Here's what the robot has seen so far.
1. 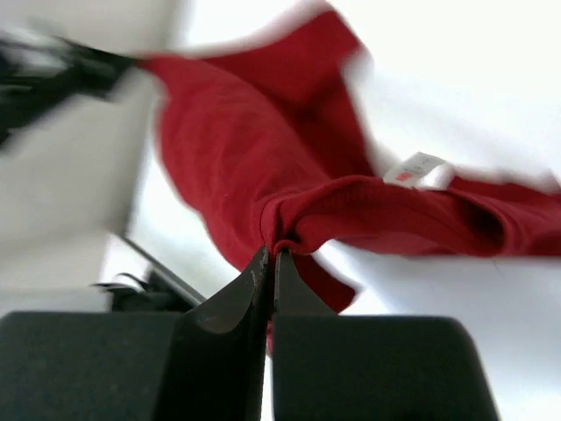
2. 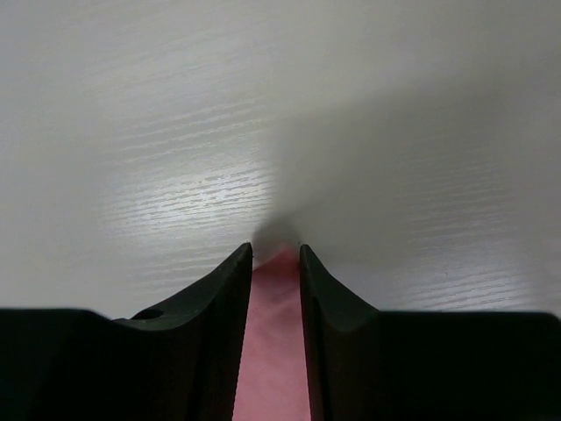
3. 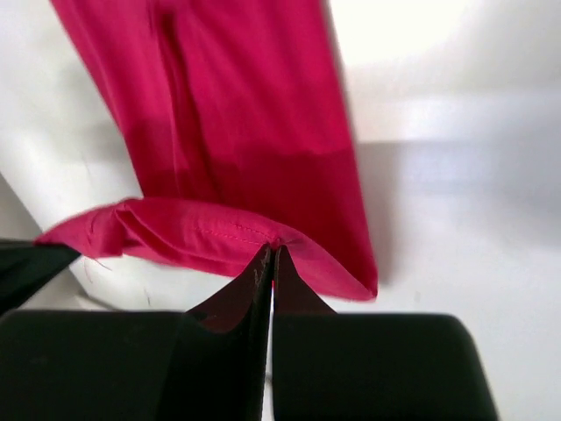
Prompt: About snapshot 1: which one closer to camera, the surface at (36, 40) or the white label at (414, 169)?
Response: white label at (414, 169)

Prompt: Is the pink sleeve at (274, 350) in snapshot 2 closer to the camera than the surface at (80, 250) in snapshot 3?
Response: Yes

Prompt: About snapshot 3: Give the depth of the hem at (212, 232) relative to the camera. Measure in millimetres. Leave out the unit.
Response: 206

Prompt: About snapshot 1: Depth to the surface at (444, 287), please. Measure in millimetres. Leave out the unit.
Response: 396

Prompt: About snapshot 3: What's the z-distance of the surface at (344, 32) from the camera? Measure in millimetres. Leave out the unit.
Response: 166

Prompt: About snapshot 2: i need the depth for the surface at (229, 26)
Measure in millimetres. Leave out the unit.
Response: 130

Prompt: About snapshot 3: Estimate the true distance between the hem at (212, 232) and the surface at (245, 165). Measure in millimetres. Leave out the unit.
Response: 56

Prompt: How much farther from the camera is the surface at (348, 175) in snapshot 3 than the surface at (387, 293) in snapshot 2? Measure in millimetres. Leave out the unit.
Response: 55

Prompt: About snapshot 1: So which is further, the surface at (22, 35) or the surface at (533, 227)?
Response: surface at (22, 35)

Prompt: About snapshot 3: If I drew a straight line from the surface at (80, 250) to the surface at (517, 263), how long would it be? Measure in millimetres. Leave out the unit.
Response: 303

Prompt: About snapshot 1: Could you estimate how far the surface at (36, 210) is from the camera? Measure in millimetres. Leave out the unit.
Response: 723

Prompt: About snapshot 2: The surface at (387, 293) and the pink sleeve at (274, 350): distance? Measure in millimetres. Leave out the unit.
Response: 60

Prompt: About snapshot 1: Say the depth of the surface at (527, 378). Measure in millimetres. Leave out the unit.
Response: 344

